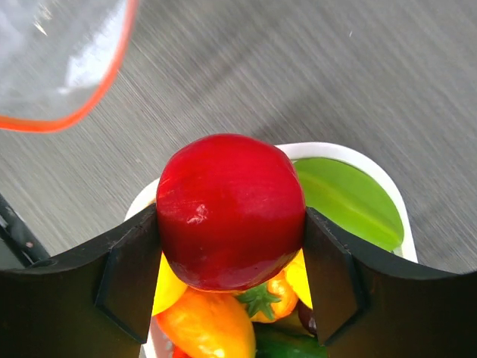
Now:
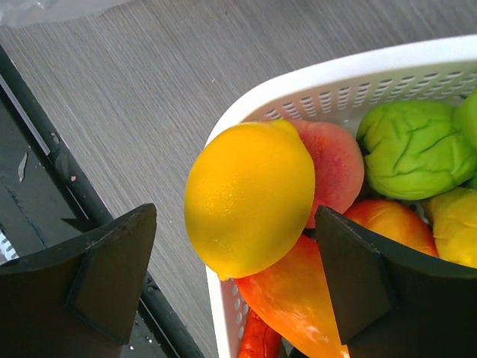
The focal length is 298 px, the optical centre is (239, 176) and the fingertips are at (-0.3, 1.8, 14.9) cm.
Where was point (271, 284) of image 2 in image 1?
[176, 318]
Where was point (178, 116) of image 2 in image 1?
[113, 189]
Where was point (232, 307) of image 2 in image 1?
[162, 348]
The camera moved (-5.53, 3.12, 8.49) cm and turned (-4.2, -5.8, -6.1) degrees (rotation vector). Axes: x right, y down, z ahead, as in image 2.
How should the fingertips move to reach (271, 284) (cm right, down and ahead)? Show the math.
In image 1: (176, 318)
Lens distortion: small
Without the rotation = (176, 318) rotated by (4.2, 5.8, 6.1) degrees = (196, 284)
Disparity in x = 196 - 271 = -75 px
Pixels from centre = 196 - 239 = -43 px
Depth = (focal length * move right - pixels from centre * move ahead) / disparity = (298 * (-5.53) - (-43) * 8.49) / (-75) = (-1647.94 - (-365.07)) / (-75) = -1282.87 / (-75) = 17.1 cm
Right of the camera = (x - centre x) * depth / focal length = (271 - 239) * 17.1 / 298 = 1.8 cm
Down from the camera = (y - centre y) * depth / focal length = (284 - 176) * 17.1 / 298 = 6.2 cm
From the fingertips = (right, down, depth) - fingertips = (1.8, 6.2, 17.1) - (-0.3, 1.8, 14.9) = (2.1, 4.4, 2.2) cm
Is that point where the fingertips would close? no
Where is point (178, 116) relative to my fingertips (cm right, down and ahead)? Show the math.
In image 1: (113, 189)
Lens distortion: small
Without the rotation = (113, 189) rotated by (4.2, 5.8, 6.1) degrees = (148, 156)
Disparity in y = 156 - 116 = 40 px
Pixels from centre = 156 - 176 = -20 px
Depth = (focal length * move down - pixels from centre * move ahead) / disparity = (298 * 3.12 - (-20) * 8.49) / 40 = (929.76 - (-169.8)) / 40 = 1099.56 / 40 = 27.5 cm
Right of the camera = (x - centre x) * depth / focal length = (178 - 239) * 27.5 / 298 = -5.6 cm
Down from the camera = (y - centre y) * depth / focal length = (116 - 176) * 27.5 / 298 = -5.5 cm
From the fingertips = (right, down, depth) - fingertips = (-5.6, -5.5, 27.5) - (-0.3, 1.8, 14.9) = (-5.3, -7.3, 12.6) cm
Is that point where the fingertips would close? no
